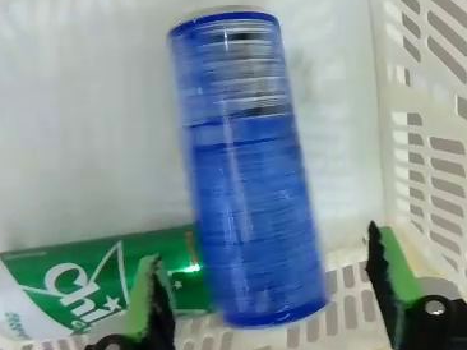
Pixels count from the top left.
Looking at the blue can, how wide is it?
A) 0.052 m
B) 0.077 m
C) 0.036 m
A

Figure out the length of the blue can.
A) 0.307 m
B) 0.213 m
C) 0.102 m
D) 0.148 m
D

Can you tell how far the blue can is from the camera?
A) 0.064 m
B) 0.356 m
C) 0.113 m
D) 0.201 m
D

